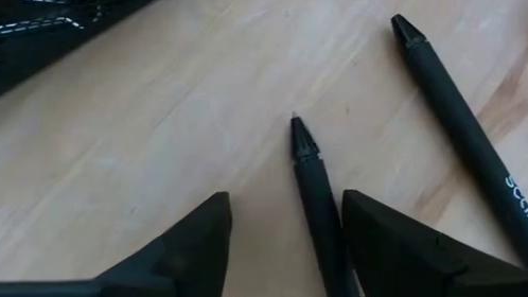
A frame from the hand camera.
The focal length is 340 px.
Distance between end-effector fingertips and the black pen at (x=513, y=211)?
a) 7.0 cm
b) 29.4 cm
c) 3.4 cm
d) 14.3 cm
a
